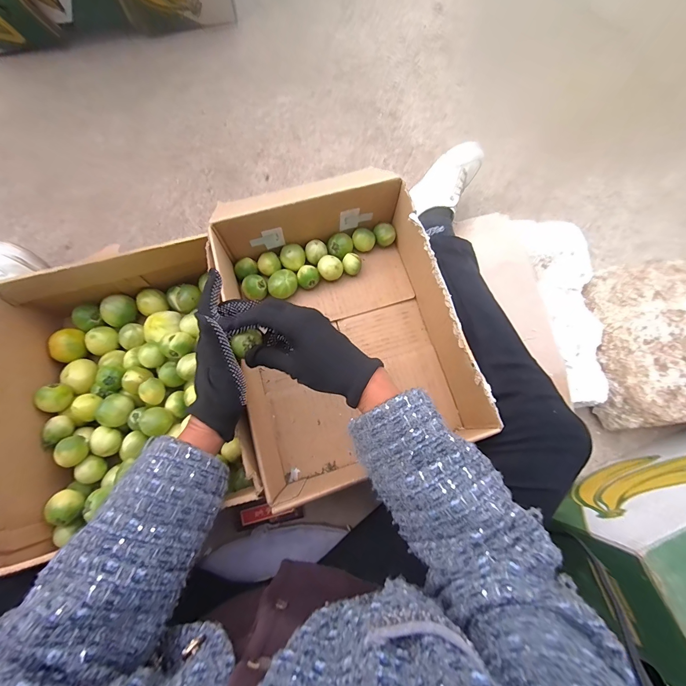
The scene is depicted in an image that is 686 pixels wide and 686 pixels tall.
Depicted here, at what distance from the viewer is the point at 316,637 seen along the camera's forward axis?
244 millimetres

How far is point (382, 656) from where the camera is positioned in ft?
0.64

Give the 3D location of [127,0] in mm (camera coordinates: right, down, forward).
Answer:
(-434, -692, 668)

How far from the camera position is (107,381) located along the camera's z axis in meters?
0.43

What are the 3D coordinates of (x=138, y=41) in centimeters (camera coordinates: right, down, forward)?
(-45.3, -66.9, 73.4)

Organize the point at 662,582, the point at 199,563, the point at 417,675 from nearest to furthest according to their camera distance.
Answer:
the point at 417,675 < the point at 662,582 < the point at 199,563

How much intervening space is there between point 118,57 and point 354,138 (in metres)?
0.55

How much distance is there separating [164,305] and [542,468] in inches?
20.97

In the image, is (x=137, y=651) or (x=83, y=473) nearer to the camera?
(x=137, y=651)

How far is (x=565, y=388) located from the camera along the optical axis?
0.50m

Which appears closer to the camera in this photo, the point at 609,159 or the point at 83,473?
the point at 83,473

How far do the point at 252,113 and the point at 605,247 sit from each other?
0.78m

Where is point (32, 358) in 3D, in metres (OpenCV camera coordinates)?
(-0.407, 0.020, 0.434)

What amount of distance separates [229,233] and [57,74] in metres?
0.69

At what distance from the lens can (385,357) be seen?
0.50m

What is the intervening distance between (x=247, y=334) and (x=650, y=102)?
1063 mm

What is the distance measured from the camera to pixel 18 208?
63.2cm

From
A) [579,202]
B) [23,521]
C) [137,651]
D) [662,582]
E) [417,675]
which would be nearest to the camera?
[417,675]

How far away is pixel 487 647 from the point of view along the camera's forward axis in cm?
21.4

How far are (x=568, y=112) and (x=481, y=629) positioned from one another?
997 millimetres

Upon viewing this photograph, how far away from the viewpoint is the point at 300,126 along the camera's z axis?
27.66 inches

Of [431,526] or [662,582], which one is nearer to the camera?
[431,526]

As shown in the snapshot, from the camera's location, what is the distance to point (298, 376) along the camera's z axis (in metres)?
0.31
